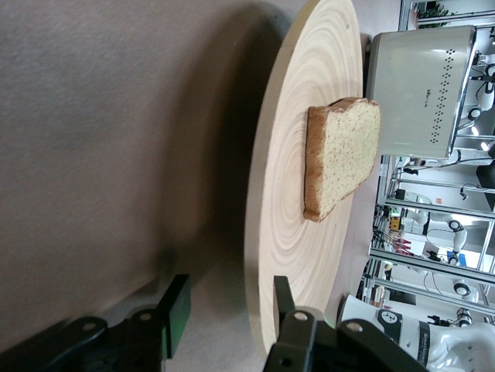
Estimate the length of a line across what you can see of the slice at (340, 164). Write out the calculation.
Real span: about 11.0 cm
Edge pixels: (338, 201), (345, 98)
Span in pixels = sqrt((345 - 338)^2 + (201 - 98)^2) = 103 px
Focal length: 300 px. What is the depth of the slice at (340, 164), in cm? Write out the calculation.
Depth = focal length * real span / span in pixels = 300 * 11.0 / 103 = 32.0 cm
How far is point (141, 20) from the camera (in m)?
0.121
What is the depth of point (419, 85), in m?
0.565
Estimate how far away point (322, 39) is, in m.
0.228
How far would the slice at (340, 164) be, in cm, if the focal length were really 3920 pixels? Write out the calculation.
Depth = focal length * real span / span in pixels = 3920 * 11.0 / 103 = 418.6 cm
